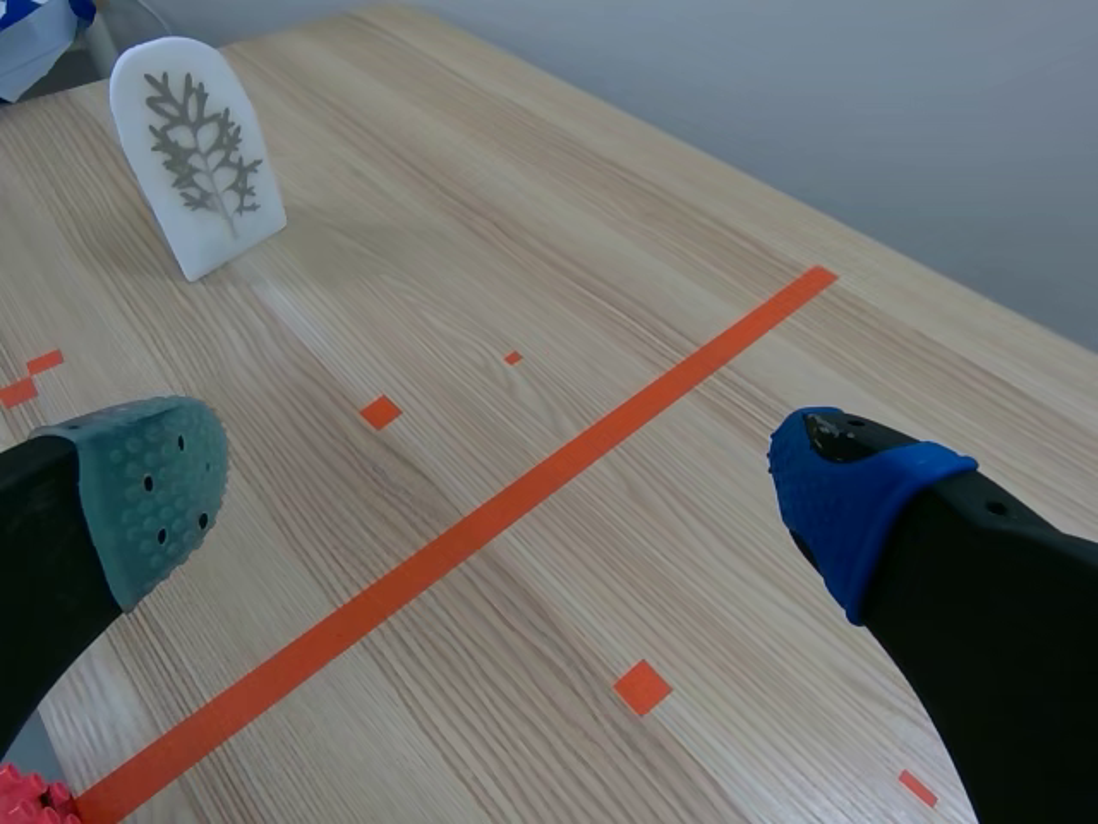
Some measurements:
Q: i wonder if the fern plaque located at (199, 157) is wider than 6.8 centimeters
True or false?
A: True.
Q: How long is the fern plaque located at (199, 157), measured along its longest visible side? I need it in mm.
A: Approx. 143 millimeters.
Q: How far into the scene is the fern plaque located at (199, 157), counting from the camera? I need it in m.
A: Approx. 0.441 meters.
